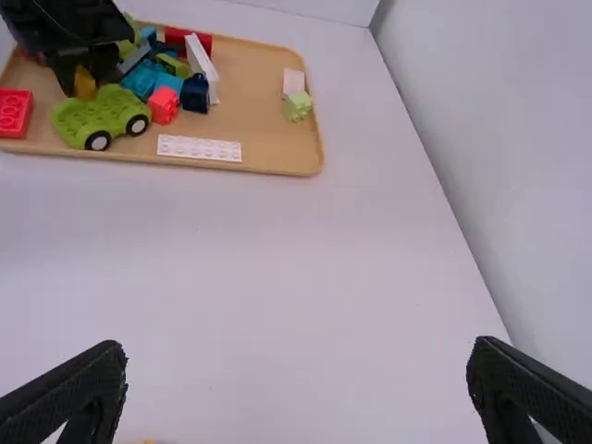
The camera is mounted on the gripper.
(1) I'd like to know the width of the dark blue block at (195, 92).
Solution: Close to 3.5 centimetres.
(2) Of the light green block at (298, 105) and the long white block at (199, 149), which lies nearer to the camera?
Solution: The long white block is closer.
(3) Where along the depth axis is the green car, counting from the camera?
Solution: Approximately 39.4 centimetres.
